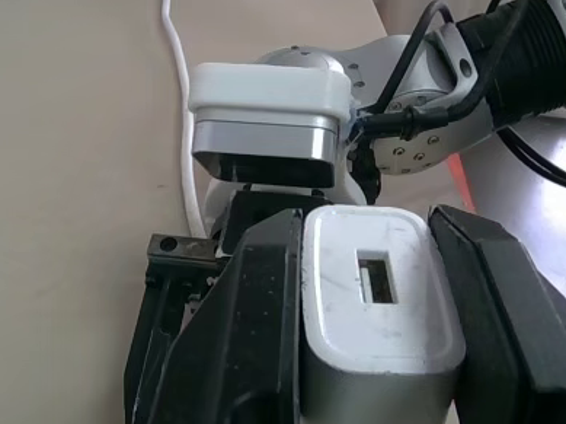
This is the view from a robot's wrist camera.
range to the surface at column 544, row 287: 7 centimetres
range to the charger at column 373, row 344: 7 centimetres
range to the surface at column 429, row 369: 7 centimetres
